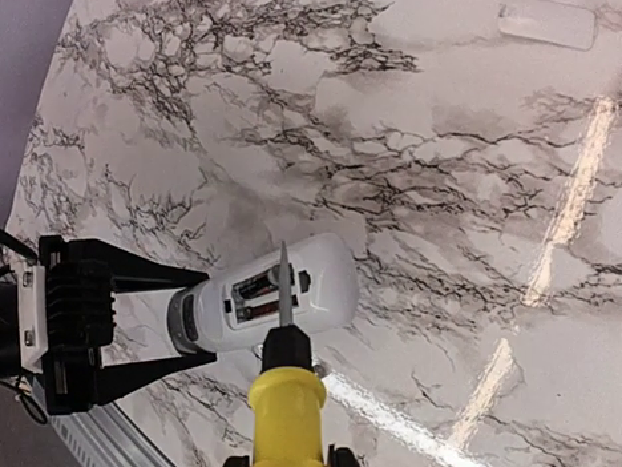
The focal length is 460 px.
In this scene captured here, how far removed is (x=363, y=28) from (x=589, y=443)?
0.999 ft

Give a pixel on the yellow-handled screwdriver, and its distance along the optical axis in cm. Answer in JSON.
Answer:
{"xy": [287, 437], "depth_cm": 8.8}

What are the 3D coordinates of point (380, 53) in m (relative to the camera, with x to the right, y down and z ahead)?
(0.049, -0.122, 0.296)

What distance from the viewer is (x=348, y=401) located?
0.293 m

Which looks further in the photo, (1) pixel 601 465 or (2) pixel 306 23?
(2) pixel 306 23

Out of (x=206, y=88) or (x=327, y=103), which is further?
(x=206, y=88)

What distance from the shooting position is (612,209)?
0.217 meters

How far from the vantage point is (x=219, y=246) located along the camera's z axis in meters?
0.361

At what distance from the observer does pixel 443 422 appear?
25.9 centimetres

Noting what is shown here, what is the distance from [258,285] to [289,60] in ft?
0.626

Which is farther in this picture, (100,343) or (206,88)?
(206,88)

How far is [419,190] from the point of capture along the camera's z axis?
278 millimetres

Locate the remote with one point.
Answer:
(274, 297)

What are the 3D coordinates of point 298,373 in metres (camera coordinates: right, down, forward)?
(-0.003, 0.032, 0.103)

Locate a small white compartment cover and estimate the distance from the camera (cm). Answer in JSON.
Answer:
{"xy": [546, 21], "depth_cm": 23.5}

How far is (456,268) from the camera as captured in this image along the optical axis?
263mm

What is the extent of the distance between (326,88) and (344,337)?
6.82 inches

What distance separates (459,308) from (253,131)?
0.202 m

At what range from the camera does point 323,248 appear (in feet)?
0.703

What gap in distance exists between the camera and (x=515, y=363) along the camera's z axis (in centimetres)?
24.0
